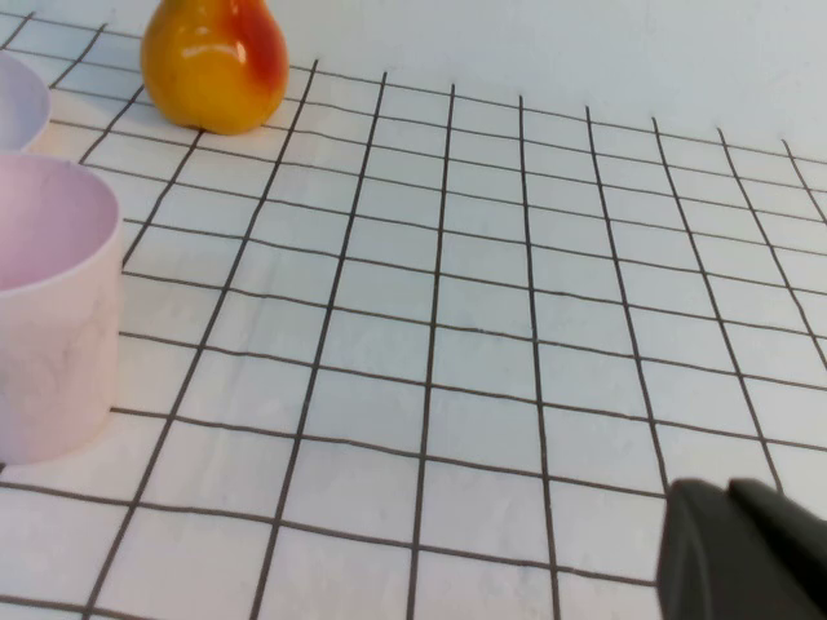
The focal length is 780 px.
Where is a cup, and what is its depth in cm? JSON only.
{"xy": [45, 323], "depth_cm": 23.6}
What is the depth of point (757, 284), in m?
0.43
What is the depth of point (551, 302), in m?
0.39
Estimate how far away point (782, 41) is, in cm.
52.0
